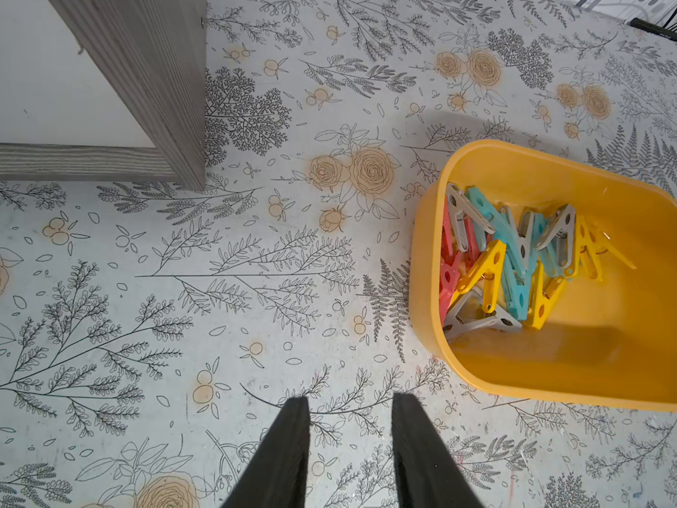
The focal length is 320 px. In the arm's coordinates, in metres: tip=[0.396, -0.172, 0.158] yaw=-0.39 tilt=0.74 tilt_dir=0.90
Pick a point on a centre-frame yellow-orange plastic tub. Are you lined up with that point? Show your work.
Centre-frame yellow-orange plastic tub: at (623, 347)
Going straight down, the gripper lands at: (295, 348)
Error right in the image ~ 0.305 m
Error up in the image ~ -0.006 m
Image right, in the arm's axes = (cos(yaw), sin(yaw)) = (cos(-0.39), sin(-0.39)) = (0.925, -0.380)
Image up, in the arm's axes = (-sin(yaw), cos(yaw)) = (0.380, 0.925)
Move = error right * image right + error up * image up = 0.305 * (0.925, -0.380) + (-0.006) * (0.380, 0.925) = (0.280, -0.121) m
New position = tip + move = (0.396, -0.172) + (0.280, -0.121) = (0.676, -0.293) m
Distance to move = sqrt(0.280**2 + (-0.121)**2) = 0.305 m
Lined up (within 0.02 m)? 0.305 >= 0.02, so no
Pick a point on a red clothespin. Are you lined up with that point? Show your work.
Red clothespin: at (448, 269)
Going straight down, the gripper lands at: (295, 348)
Error right in the image ~ 0.116 m
Error up in the image ~ 0.055 m
Image right, in the arm's axes = (cos(yaw), sin(yaw)) = (cos(-0.39), sin(-0.39)) = (0.925, -0.380)
Image up, in the arm's axes = (-sin(yaw), cos(yaw)) = (0.380, 0.925)
Move = error right * image right + error up * image up = 0.116 * (0.925, -0.380) + 0.055 * (0.380, 0.925) = (0.128, 0.007) m
New position = tip + move = (0.396, -0.172) + (0.128, 0.007) = (0.524, -0.165) m
Distance to move = sqrt(0.128**2 + 0.007**2) = 0.128 m
Lined up (within 0.02 m)? 0.128 >= 0.02, so no
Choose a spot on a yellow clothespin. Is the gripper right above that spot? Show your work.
Yellow clothespin: at (545, 296)
Going straight down, the gripper lands at: (295, 348)
Error right in the image ~ 0.214 m
Error up in the image ~ 0.037 m
Image right, in the arm's axes = (cos(yaw), sin(yaw)) = (cos(-0.39), sin(-0.39)) = (0.925, -0.380)
Image up, in the arm's axes = (-sin(yaw), cos(yaw)) = (0.380, 0.925)
Move = error right * image right + error up * image up = 0.214 * (0.925, -0.380) + 0.037 * (0.380, 0.925) = (0.212, -0.047) m
New position = tip + move = (0.396, -0.172) + (0.212, -0.047) = (0.608, -0.219) m
Distance to move = sqrt(0.212**2 + (-0.047)**2) = 0.217 m
Lined up (within 0.02 m)? 0.217 >= 0.02, so no
